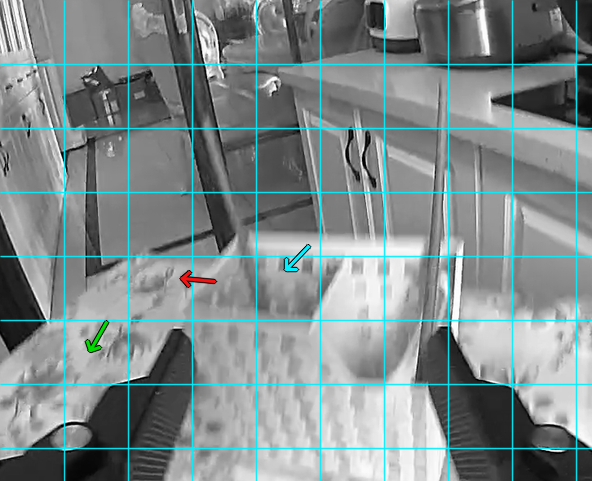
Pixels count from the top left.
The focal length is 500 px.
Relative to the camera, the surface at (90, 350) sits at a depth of 49.8 cm.
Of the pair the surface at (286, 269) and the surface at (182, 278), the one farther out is the surface at (182, 278).
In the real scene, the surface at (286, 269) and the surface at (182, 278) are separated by 30.0 cm, point to point.
